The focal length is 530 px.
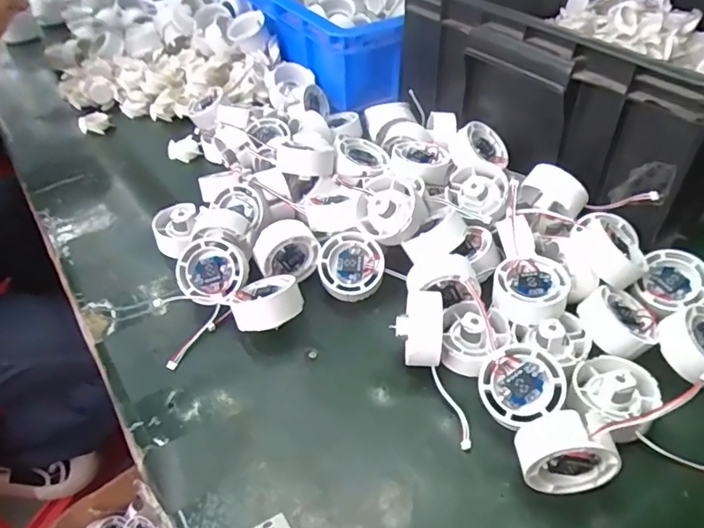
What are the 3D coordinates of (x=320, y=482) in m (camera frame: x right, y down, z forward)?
(-0.020, 0.138, 0.335)

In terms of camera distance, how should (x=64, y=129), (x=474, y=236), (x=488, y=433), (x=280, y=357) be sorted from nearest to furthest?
(x=488, y=433) < (x=280, y=357) < (x=474, y=236) < (x=64, y=129)

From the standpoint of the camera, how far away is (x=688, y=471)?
327mm

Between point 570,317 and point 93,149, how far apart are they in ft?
1.95

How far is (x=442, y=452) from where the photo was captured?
348mm

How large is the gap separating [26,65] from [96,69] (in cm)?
25.6

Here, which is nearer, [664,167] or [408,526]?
[408,526]

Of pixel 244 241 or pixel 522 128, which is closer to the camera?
pixel 244 241

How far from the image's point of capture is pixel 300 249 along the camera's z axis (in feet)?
1.49

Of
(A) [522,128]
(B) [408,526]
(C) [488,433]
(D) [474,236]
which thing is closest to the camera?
(B) [408,526]

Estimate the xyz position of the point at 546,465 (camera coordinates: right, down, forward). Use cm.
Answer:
(11.4, 11.8, 31.0)

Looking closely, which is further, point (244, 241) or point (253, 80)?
point (253, 80)

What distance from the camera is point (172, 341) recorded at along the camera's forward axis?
0.42 metres

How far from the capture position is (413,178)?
46.9 cm

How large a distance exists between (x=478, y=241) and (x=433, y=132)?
16.1 centimetres

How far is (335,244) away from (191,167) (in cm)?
27.2

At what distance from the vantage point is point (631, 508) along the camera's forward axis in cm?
31.4

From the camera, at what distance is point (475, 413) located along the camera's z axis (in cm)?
36.3

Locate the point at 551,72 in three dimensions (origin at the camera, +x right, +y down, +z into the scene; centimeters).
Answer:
(16.6, -15.9, 44.2)

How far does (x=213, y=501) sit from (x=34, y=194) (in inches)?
16.85

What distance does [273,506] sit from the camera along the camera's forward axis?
324 mm

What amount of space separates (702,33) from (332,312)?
0.65m

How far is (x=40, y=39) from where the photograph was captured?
0.93 metres
